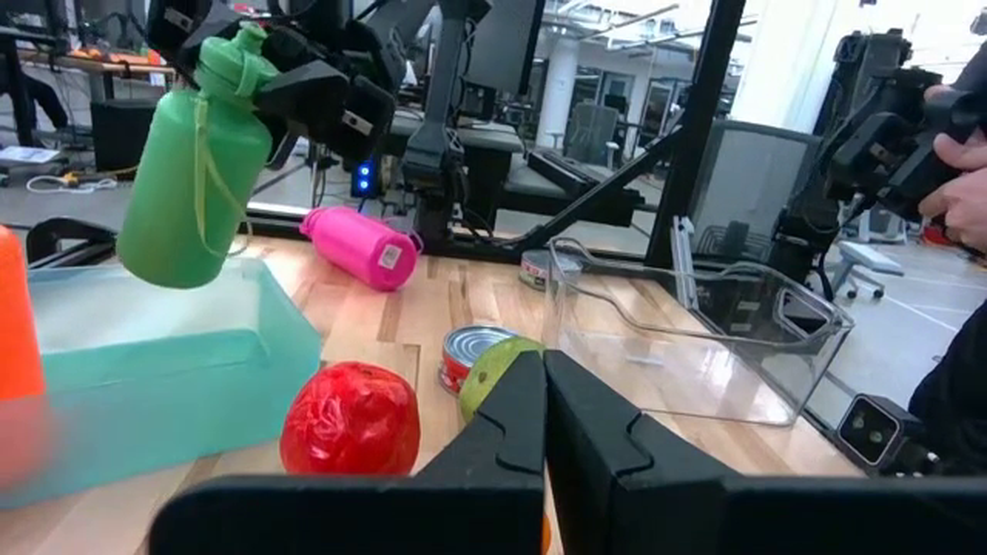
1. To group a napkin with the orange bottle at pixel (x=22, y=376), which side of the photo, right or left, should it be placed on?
left
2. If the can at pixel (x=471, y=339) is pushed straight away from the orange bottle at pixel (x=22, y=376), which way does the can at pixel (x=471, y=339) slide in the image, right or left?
right
